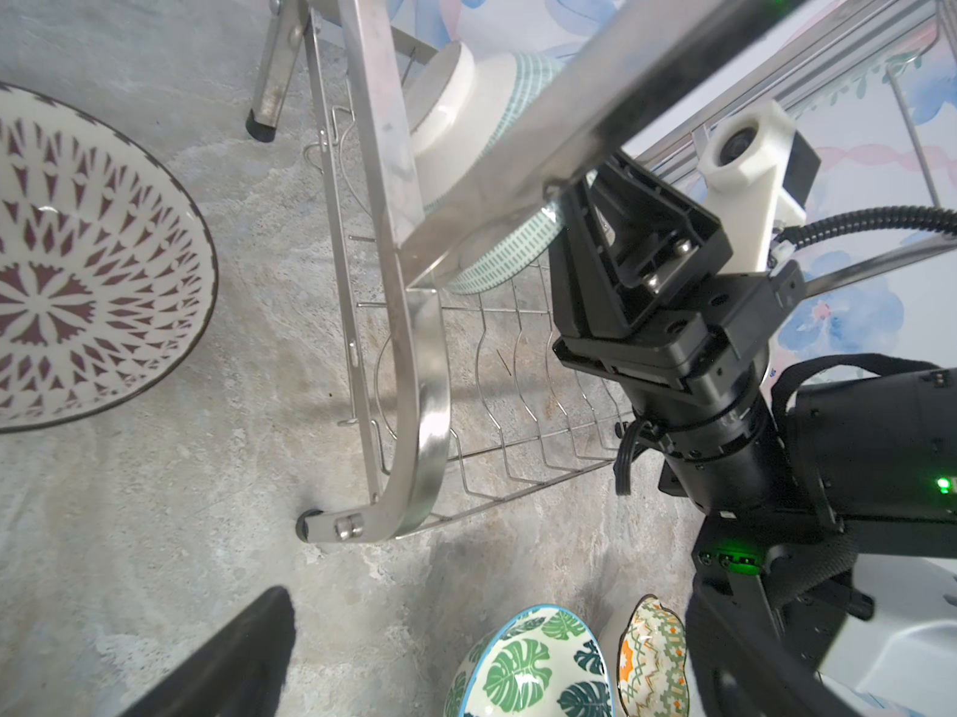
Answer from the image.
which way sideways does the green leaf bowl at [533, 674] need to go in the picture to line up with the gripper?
Left
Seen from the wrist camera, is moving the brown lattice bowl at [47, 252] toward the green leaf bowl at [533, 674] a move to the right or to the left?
Right
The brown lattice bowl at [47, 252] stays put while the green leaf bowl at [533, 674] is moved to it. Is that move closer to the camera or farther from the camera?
Closer
